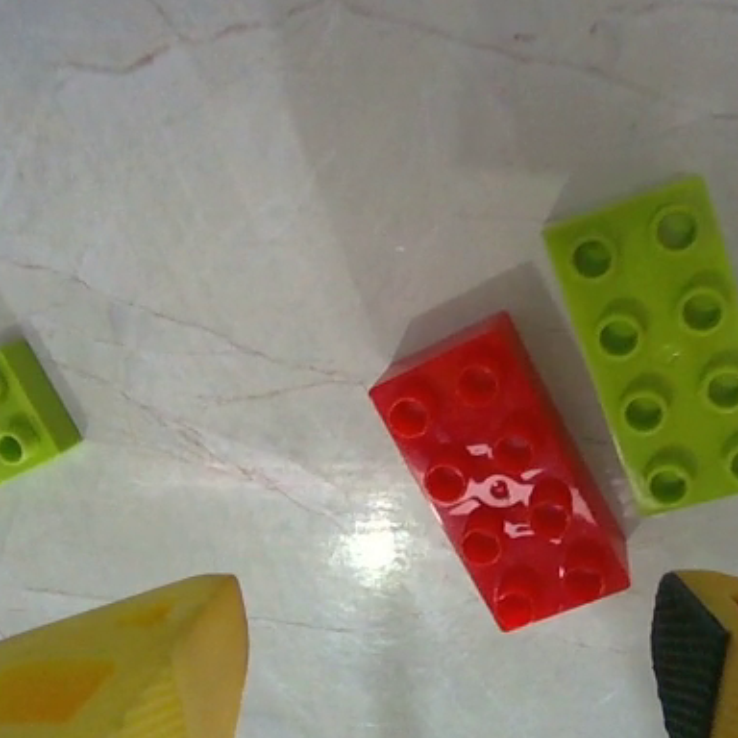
The lime green lego @ (642, 264) is not as close as the red lego @ (471, 418) to which side edge of the photo, left or right?
Answer: Left
Suppose the lime green lego @ (642, 264) stays put and the red lego @ (471, 418) gets nudged away from it. Seen from the camera, does the red lego @ (471, 418) slide left or right?
Answer: Left
